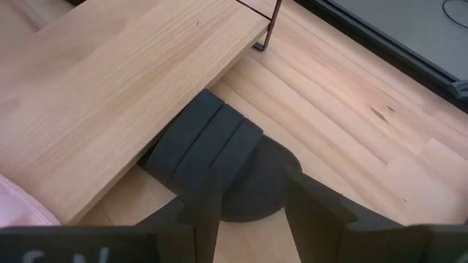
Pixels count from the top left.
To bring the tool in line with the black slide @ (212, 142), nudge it left.
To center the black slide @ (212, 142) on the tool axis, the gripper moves 29mm left and 25mm down.
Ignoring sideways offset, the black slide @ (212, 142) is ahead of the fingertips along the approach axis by 98mm.
